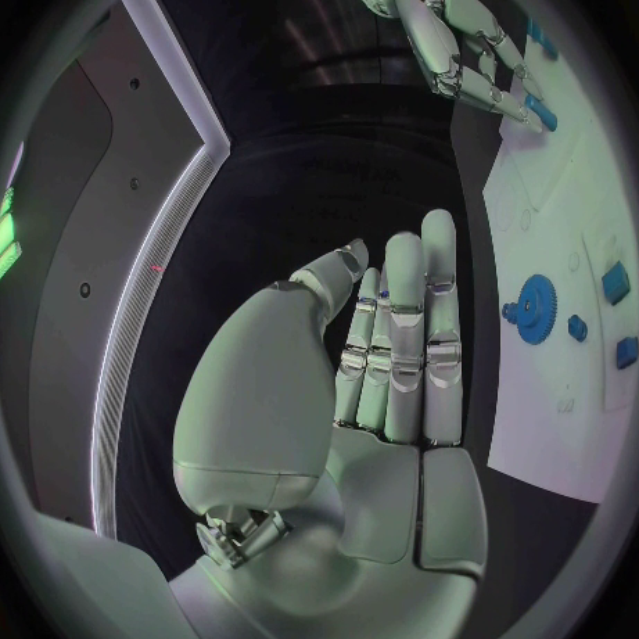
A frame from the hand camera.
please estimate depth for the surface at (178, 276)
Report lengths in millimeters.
Somewhere near 1027 mm.
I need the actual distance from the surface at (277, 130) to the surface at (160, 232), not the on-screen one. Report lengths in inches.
approx 45.5 in
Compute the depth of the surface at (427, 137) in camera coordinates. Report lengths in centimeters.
75.1 cm, roughly.
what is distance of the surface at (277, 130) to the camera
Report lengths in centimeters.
I'd estimate 124.9 cm.
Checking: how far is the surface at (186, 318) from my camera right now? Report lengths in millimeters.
It's roughly 887 mm from the lens.
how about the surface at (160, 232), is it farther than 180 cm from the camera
nope
